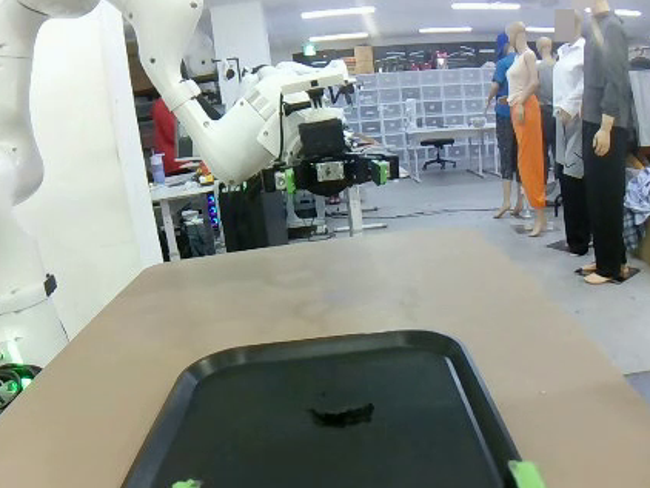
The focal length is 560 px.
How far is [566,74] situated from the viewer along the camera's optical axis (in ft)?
10.961

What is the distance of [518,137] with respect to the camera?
4.103m

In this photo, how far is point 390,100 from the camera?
17.790 ft

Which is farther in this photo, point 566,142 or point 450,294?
point 566,142

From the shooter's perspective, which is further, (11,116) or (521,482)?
(11,116)

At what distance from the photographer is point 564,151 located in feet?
11.478

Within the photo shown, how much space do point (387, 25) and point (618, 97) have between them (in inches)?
121.14

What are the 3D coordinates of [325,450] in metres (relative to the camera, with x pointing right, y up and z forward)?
(0.001, -0.139, 0.361)

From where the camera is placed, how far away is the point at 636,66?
3624 millimetres

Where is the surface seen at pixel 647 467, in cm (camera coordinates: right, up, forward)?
(19.7, -12.8, 28.1)

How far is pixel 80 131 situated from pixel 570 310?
2.394 meters

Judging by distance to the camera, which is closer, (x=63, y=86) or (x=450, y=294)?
(x=450, y=294)

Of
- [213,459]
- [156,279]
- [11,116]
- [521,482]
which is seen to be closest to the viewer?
[521,482]

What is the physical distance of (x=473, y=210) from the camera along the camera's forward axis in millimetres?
4685

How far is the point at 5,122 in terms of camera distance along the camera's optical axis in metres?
0.753

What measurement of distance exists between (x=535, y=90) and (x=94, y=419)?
4.158 m

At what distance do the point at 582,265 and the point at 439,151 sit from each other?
2553 millimetres

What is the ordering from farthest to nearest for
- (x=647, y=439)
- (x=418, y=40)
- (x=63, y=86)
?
(x=418, y=40)
(x=63, y=86)
(x=647, y=439)

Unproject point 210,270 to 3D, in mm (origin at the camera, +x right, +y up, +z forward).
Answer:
(-183, -40, 886)

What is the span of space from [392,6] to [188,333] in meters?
5.322

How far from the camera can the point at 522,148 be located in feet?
13.408

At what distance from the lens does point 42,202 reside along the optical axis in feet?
5.993

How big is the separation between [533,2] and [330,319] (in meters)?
5.766
